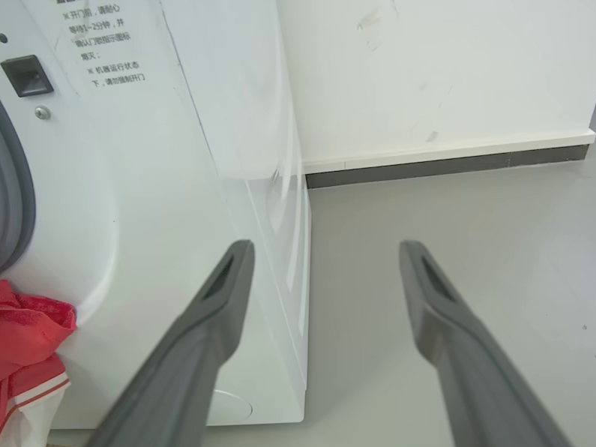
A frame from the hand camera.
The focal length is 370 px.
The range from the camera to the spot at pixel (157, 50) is 20 centimeters.
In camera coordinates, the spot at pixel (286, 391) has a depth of 42 centimeters.
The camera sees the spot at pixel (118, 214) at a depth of 26 centimeters.
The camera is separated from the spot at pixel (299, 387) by 46 centimeters.
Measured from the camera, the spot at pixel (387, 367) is 54 centimeters away.
